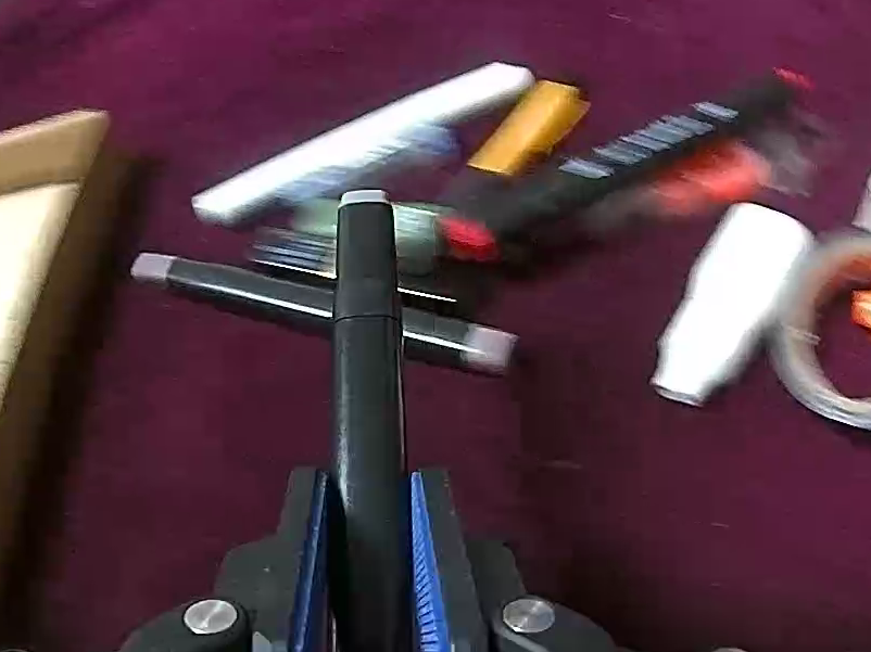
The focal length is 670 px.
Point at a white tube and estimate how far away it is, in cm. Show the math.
Location: (492, 85)
Edges: (196, 215), (526, 69)
Size in pixels = sqrt((526 - 196)**2 + (215 - 69)**2) = 361 px
Physical size ~ 14.6 cm
Depth = focal length * physical size / size in pixels = 670 * 14.6 / 361 = 27.1 cm
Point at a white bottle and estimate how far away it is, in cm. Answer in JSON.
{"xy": [739, 276], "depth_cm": 16.9}
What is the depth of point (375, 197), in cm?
15.5
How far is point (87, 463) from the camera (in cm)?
22.6
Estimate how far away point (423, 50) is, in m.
0.297
